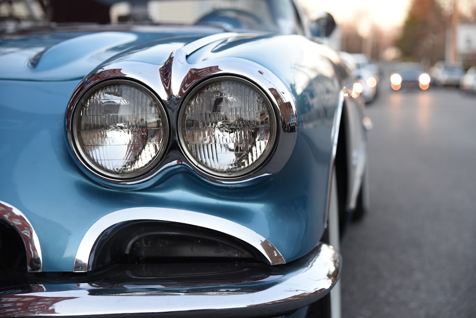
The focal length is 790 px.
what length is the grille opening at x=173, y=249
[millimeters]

261 millimeters

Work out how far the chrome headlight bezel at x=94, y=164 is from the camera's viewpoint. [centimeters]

120 centimeters

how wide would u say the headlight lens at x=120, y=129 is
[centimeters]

14 centimeters

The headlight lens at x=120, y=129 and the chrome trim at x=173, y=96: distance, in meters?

0.10 meters

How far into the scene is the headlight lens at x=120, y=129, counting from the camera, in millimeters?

1195 millimeters

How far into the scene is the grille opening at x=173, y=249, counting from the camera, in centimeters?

125 centimeters

